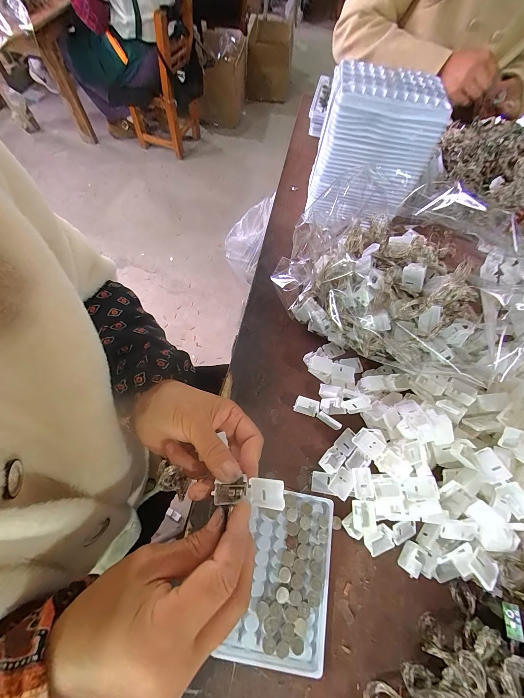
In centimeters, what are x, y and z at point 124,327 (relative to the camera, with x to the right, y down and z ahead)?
(-14.3, -2.2, 27.6)

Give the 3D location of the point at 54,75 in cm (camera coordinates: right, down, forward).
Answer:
(-101.5, -133.4, 130.4)

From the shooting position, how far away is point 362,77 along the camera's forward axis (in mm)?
295

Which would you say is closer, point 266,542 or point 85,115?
point 266,542

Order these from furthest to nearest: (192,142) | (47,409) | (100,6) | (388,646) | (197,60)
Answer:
(192,142)
(197,60)
(100,6)
(388,646)
(47,409)

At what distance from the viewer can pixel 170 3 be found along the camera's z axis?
1.143 metres

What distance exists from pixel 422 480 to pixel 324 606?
144 mm

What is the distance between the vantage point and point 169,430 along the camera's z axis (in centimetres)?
22.2

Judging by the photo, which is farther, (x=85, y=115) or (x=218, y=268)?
(x=85, y=115)

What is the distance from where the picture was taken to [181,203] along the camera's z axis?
1.462 meters

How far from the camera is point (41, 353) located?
0.183 metres

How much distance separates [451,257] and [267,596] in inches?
15.74

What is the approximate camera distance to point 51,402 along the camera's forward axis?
0.641 feet

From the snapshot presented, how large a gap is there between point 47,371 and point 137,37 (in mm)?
1684

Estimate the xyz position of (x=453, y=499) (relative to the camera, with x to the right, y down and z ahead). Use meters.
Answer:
(0.185, 0.146, 0.259)

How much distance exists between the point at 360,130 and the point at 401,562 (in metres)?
0.459

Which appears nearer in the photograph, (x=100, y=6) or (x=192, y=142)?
(x=100, y=6)

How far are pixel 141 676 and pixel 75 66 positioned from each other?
2172 mm

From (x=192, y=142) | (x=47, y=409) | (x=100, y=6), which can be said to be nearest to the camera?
(x=47, y=409)

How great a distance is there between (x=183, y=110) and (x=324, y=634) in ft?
6.888

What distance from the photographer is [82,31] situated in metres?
1.187

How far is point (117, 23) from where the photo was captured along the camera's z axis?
109.5cm

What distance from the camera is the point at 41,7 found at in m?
1.134
